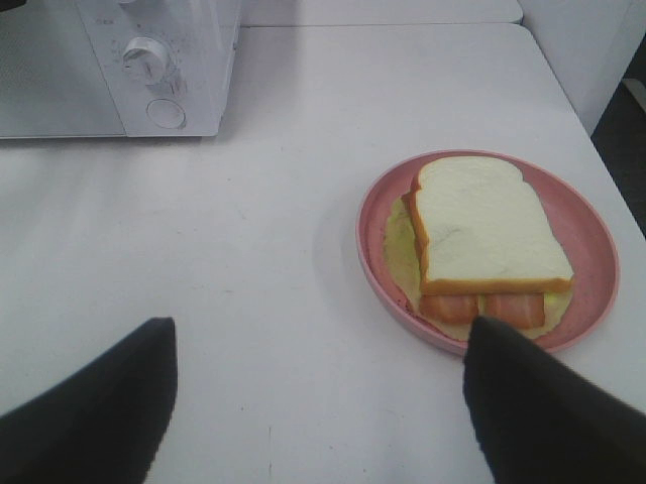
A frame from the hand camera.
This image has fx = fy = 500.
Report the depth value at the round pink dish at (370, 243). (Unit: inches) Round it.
17 inches
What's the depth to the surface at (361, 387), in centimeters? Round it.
37 centimeters
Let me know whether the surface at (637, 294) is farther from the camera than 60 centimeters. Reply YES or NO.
NO
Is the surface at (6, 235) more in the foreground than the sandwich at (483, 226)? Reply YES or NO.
NO
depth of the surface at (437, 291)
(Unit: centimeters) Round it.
37 centimeters
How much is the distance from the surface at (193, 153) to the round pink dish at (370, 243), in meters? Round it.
0.22 meters
